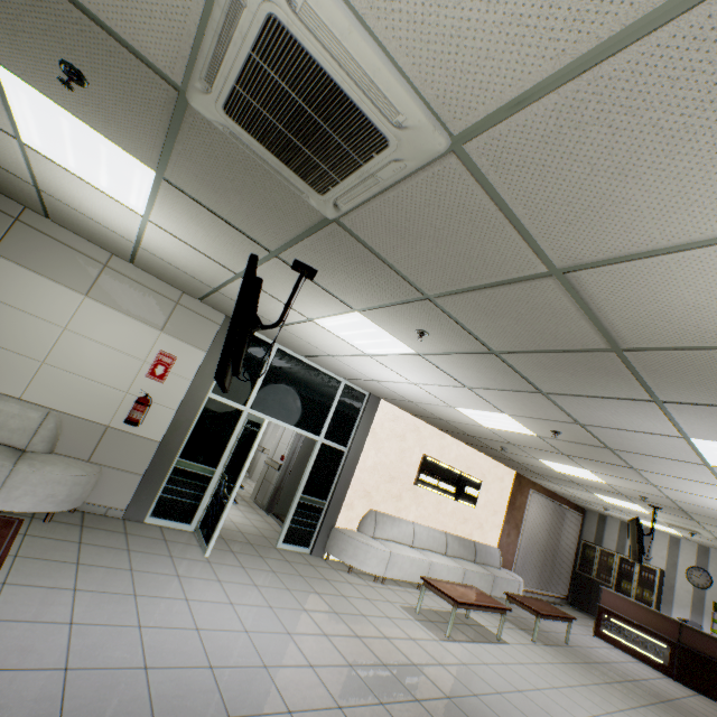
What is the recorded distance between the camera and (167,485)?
213 inches

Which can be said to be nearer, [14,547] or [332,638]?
[14,547]

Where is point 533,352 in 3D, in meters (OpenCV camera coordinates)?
(1.54, -0.05, 3.15)

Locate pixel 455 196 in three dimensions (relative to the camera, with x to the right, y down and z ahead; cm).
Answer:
(50, -83, 184)

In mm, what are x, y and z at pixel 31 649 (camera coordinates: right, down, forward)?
(-2178, 1939, 2391)

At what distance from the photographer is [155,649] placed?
9.27 ft

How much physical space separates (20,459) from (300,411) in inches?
151

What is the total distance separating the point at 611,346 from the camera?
2629 millimetres

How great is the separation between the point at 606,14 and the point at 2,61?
10.3 feet

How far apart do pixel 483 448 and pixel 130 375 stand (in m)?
7.73

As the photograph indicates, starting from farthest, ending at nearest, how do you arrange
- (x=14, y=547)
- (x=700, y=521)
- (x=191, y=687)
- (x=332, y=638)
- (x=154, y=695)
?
(x=700, y=521), (x=332, y=638), (x=14, y=547), (x=191, y=687), (x=154, y=695)

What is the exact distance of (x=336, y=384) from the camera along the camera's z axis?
7199mm

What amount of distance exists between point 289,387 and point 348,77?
558 cm

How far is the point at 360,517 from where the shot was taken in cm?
743

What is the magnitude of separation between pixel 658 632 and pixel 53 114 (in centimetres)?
1351

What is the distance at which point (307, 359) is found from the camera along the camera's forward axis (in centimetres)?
677

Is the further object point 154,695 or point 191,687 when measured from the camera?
point 191,687

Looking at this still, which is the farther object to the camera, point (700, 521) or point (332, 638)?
point (700, 521)

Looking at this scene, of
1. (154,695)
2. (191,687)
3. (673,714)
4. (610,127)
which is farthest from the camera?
(673,714)

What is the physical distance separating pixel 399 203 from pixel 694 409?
3.08 meters

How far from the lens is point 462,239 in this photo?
2117 mm

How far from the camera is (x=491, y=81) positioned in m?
1.29

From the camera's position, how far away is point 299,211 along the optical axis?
2.45m
